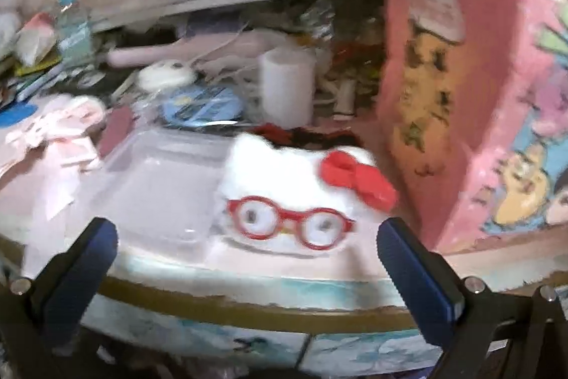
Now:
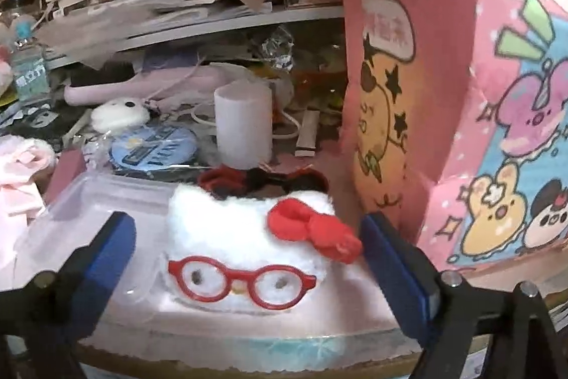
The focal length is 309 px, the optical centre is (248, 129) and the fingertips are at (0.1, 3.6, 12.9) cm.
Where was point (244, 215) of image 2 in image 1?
[298, 162]
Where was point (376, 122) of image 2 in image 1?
[420, 97]
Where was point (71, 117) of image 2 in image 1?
[116, 78]
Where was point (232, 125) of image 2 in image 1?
[276, 88]
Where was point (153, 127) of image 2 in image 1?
[201, 87]
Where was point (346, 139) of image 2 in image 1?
[383, 109]
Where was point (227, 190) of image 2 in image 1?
[278, 143]
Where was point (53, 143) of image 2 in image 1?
[102, 100]
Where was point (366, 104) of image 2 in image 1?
[411, 79]
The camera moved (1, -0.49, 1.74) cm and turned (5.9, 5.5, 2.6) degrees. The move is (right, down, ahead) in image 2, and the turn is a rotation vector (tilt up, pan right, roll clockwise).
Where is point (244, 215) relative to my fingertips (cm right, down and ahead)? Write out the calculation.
In image 1: (298, 162)
Lens distortion: small
Without the rotation = (298, 162) rotated by (-5.9, -5.5, -2.6) degrees = (271, 192)
Disparity in x = 271 − 244 = 27 px
Pixels from centre = 271 − 248 = 23 px
Depth = (focal length × move right − pixels from centre × move ahead) ÷ disparity = (309 × 1 − 23 × 1.74) ÷ 27 = (309 − 40.02) ÷ 27 = 268.98 ÷ 27 = 10.0 cm
Right of the camera = (x − centre x) × depth ÷ focal length = (244 − 248) × 10.0 ÷ 309 = -0.1 cm
Down from the camera = (y − centre y) × depth ÷ focal length = (215 − 129) × 10.0 ÷ 309 = 2.8 cm
From the fingertips = (right, down, depth) − fingertips = (-0.1, 2.8, 10.0) − (0.1, 3.6, 12.9) = (-0.2, -0.8, -2.9) cm
Would closing now pinch that exact spot? maybe
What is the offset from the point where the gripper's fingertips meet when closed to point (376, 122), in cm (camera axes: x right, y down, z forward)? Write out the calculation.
In image 1: (420, 97)
Lens distortion: too large to triangulate
Estimated depth ≈ 13.7 cm
Right of the camera ≈ 6.0 cm
Down from the camera ≈ -0.3 cm
From the fingertips = (right, down, depth) − fingertips = (6.0, -0.3, 13.7) − (0.1, 3.6, 12.9) = (5.9, -3.9, 0.8) cm
Would closing now pinch that exact spot? no
